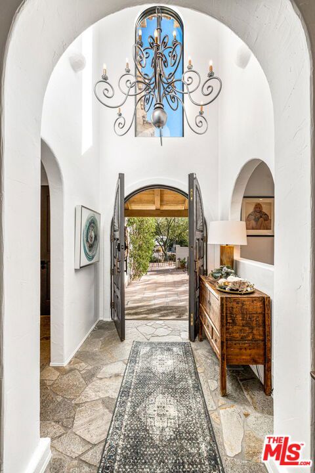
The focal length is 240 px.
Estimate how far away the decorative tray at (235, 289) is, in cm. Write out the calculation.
Opposite edges: (216, 289), (255, 289)
True size ≈ 34.1 cm
Size in the image = 255 - 216 = 39 px
Distance from the camera = focal length × true size / size in the image = 240 × 34.1 / 39 = 209.8 cm
